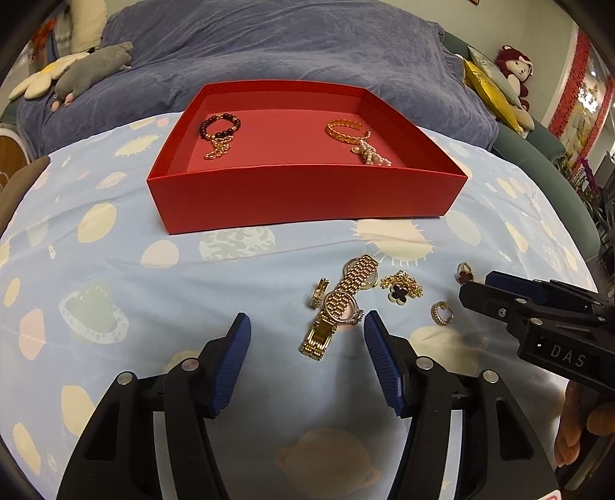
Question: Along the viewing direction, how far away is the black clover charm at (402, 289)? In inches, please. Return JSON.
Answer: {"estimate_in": 5.9}

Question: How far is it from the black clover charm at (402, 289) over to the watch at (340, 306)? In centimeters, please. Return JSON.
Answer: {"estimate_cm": 4.7}

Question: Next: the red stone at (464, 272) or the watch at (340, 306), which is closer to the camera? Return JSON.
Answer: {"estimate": "watch"}

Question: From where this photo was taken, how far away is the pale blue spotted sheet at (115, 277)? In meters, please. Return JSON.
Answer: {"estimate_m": 0.121}

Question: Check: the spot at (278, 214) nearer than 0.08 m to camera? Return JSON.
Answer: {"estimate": false}

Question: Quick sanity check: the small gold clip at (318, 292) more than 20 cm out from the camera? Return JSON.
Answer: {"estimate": false}

